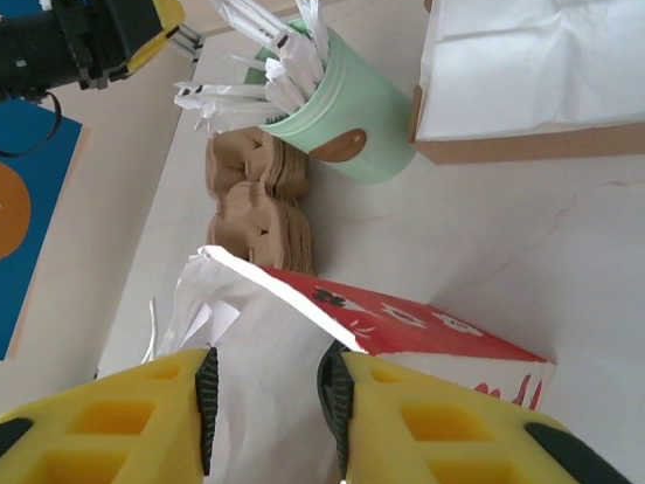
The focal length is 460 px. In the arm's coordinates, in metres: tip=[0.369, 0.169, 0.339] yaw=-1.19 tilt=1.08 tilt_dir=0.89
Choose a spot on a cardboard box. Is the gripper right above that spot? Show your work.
Cardboard box: pixel (617, 139)
Where the gripper would land: (591, 397)
Offset right in the picture ≈ 0.060 m
Offset up in the picture ≈ 0.167 m
Picture right, in the arm's axes = (cos(yaw), sin(yaw)) = (cos(-1.19), sin(-1.19)) = (0.372, -0.928)
Picture up, in the arm's axes = (-sin(yaw), cos(yaw)) = (0.928, 0.372)
Move = offset right * picture right + offset up * picture up = 0.060 * (0.372, -0.928) + 0.167 * (0.928, 0.372) = (0.177, 0.006) m
Target = tip + move = (0.369, 0.169) + (0.177, 0.006) = (0.546, 0.175) m
Length of the move = sqrt(0.177^2 + 0.006^2) = 0.177 m
Lined up (within 0.02 m)? 0.177 >= 0.02, so no
